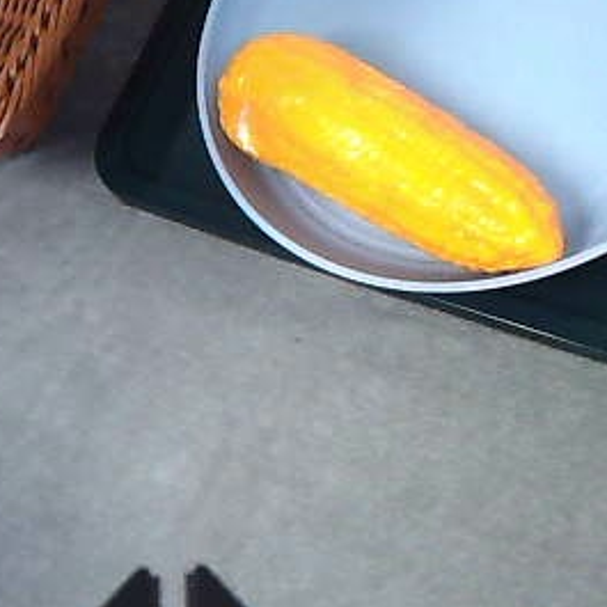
Along its longest axis, how long is the corn? Report lengths in metres. No need to be exact. Just the number. 0.13
Determine the physical width of the corn. Report lengths in metres. No need to be exact. Just the number. 0.04
Camera distance of the corn? Report lengths in metres. No need to be exact. Just the number. 0.34
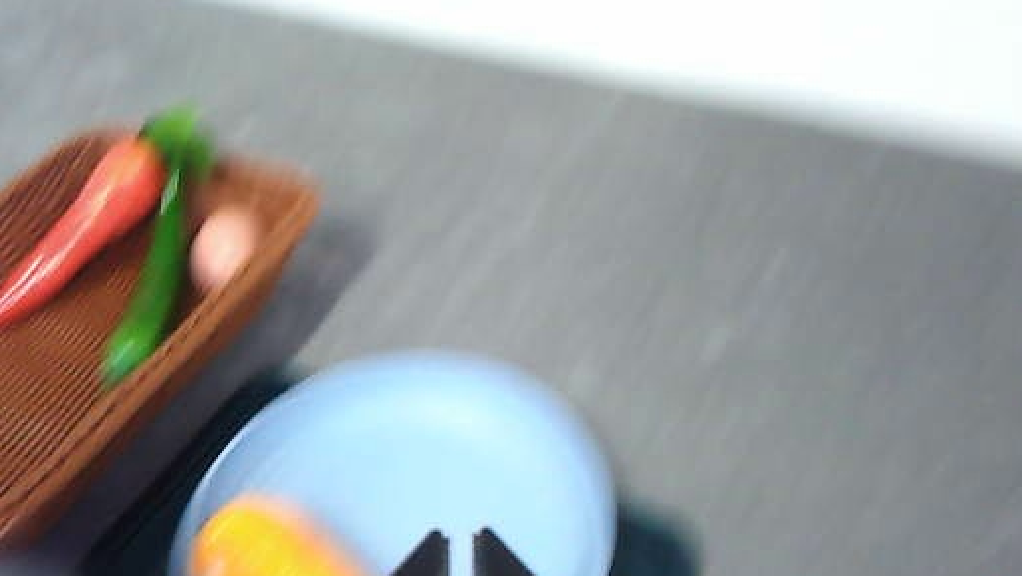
Determine the physical width of the egg at (227,239). Report lengths in metres. No need to be exact. Just the number. 0.05
Camera distance of the egg at (227,239)? Report lengths in metres. No need to be exact. Just the number. 0.54
